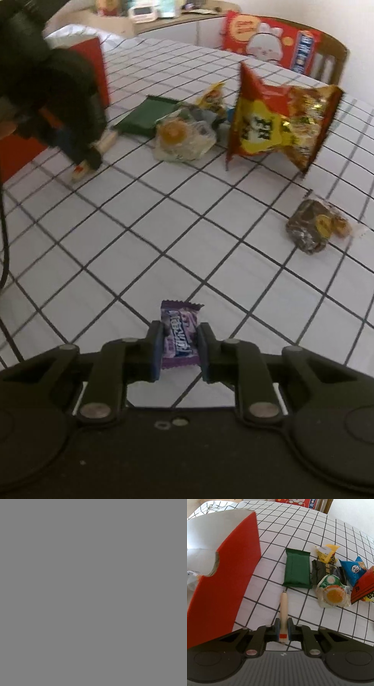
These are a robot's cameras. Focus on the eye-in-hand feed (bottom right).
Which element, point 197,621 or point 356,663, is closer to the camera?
point 356,663

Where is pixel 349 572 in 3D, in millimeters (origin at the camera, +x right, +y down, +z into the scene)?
(136, -40, 179)

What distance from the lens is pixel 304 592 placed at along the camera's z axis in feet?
0.617

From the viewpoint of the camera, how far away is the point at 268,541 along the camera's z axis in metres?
0.237

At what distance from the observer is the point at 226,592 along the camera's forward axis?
124 mm

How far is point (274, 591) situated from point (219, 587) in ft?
0.326

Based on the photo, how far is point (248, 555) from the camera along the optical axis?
0.524 feet

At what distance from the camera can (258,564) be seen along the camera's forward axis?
210 millimetres

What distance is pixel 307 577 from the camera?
190 mm

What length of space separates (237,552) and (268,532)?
16.8 centimetres

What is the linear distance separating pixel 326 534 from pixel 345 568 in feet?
0.471

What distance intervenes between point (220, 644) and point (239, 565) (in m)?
0.109

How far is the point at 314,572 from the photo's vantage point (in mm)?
188

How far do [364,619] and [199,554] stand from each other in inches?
16.86

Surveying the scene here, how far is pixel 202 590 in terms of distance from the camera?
0.262ft

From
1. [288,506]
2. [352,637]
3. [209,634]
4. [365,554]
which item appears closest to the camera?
[209,634]

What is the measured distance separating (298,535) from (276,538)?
0.190ft

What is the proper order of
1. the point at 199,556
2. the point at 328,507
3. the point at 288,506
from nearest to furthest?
1. the point at 199,556
2. the point at 288,506
3. the point at 328,507

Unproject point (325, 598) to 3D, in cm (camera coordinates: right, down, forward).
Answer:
(7.4, 0.9, 16.4)

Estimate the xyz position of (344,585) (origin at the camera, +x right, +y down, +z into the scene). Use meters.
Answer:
(0.121, -0.015, 0.177)

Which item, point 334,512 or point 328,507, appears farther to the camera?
point 334,512

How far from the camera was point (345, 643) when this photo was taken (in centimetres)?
5.9
